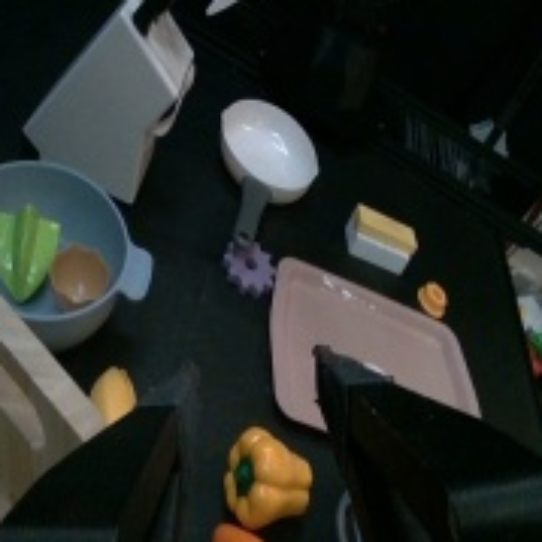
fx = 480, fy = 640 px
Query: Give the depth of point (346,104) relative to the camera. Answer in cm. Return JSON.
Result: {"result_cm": 67.5}
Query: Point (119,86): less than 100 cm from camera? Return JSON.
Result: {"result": true}
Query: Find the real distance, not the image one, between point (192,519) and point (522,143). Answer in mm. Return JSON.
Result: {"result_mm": 874}
